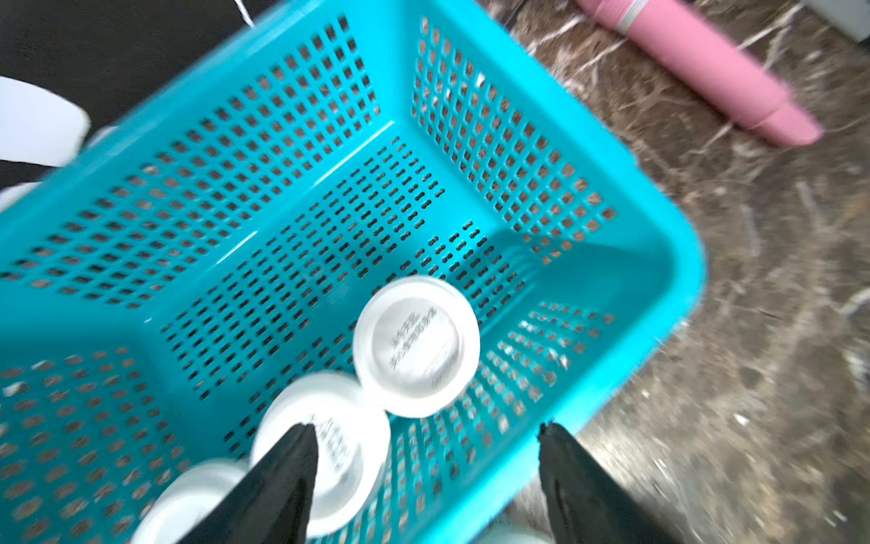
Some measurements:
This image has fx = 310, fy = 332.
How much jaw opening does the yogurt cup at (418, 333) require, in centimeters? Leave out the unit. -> 6.8
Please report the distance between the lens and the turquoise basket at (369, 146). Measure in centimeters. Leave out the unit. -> 27.6
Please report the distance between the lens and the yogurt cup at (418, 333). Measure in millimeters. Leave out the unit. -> 178
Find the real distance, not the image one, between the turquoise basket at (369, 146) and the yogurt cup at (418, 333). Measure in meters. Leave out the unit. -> 0.175
